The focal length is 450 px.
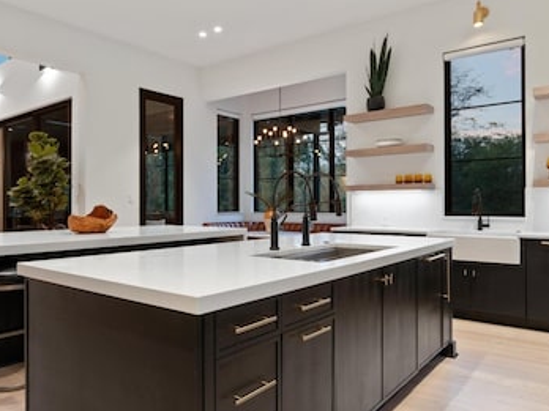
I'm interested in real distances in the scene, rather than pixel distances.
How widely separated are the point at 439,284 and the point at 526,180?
2189 millimetres

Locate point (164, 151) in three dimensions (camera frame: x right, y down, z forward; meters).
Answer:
(-1.72, -0.83, 6.82)

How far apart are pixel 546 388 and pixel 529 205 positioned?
2.27 m

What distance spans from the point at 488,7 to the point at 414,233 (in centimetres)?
244

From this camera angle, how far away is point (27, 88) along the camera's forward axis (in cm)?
625

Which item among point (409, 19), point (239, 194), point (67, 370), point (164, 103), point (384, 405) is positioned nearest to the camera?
point (67, 370)

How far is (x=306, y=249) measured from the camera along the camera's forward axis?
110 inches

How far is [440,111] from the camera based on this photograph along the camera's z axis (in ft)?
17.7

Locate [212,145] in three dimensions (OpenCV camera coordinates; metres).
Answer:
(-1.07, -1.00, 7.45)

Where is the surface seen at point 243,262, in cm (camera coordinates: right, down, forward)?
(-15, 26, 207)

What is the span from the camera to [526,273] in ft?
14.8

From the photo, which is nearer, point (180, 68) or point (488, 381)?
point (488, 381)

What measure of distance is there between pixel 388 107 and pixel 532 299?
248 centimetres

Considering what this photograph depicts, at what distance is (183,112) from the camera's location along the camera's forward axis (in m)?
7.00

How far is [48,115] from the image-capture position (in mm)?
6220

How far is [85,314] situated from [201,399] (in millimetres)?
595

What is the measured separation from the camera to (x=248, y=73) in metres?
6.82

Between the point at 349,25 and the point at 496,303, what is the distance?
3557 millimetres

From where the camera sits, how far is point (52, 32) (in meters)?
5.03

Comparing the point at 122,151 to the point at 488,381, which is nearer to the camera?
the point at 488,381

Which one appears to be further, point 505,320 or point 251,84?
point 251,84

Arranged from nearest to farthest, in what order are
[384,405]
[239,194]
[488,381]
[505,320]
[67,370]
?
[67,370], [384,405], [488,381], [505,320], [239,194]

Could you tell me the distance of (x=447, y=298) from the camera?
11.6ft
